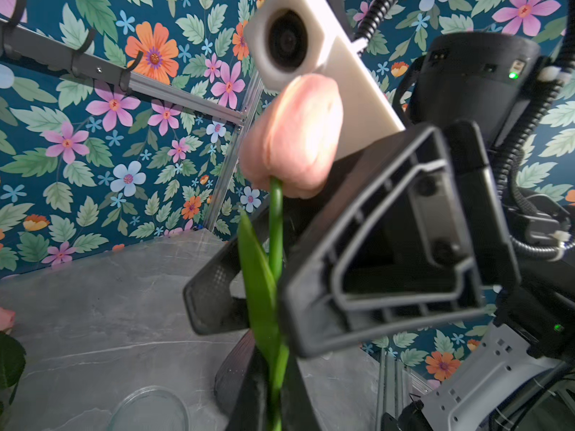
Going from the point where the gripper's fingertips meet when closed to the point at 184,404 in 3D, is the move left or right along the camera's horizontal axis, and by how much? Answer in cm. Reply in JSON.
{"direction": "left", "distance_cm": 17.1}

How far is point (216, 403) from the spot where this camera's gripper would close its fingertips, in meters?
0.44

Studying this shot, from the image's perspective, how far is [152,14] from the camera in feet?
1.46

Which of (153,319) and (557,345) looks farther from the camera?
(153,319)

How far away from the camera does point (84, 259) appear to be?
55.1cm

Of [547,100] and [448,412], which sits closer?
[547,100]

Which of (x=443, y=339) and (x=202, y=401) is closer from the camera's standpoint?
(x=202, y=401)

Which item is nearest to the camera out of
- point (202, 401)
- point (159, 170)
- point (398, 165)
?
point (398, 165)

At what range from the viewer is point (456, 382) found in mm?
381

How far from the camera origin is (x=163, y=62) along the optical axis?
1.654 feet

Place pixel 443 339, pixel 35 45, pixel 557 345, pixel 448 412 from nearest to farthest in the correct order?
pixel 557 345
pixel 35 45
pixel 448 412
pixel 443 339

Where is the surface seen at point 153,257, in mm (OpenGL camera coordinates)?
(-380, -111, -663)

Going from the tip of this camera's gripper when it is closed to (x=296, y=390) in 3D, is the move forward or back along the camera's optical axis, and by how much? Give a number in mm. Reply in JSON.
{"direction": "back", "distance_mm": 27}

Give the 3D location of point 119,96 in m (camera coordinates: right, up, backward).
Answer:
(-0.334, 0.223, -0.464)

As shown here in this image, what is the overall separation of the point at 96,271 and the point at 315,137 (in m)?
0.66

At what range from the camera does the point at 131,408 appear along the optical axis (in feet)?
1.18

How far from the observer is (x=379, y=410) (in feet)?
1.90

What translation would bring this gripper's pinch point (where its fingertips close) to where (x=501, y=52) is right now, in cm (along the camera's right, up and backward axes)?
(11.8, 13.3, -3.9)

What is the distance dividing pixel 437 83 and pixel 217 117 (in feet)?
2.19

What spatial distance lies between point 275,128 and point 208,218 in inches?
35.01

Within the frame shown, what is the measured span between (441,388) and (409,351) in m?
0.39

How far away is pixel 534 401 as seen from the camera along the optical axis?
0.32 metres

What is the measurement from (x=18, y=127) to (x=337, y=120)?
1.753 ft

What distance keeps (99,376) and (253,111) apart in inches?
28.77

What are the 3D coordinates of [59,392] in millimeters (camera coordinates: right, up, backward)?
(-333, -242, -334)

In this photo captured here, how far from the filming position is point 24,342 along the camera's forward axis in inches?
14.27

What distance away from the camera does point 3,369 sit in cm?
29.0
